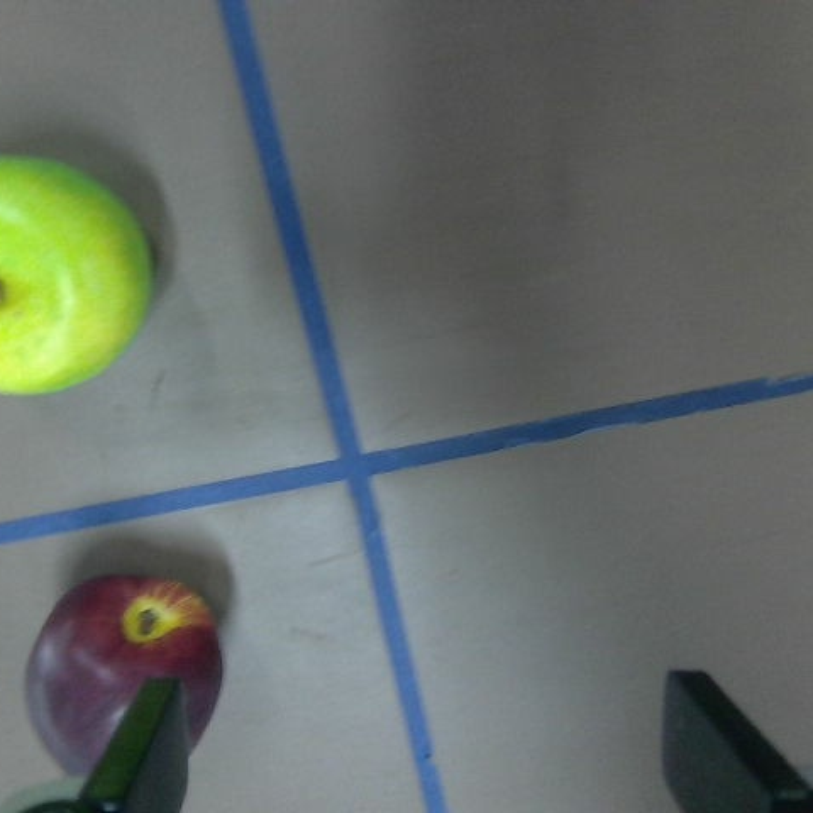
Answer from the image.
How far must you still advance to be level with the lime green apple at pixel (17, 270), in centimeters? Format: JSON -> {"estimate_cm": 9.2}
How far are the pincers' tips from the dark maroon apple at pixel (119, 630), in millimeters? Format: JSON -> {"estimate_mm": 167}
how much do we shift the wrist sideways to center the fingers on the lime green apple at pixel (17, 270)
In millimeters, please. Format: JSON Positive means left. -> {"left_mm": 118}
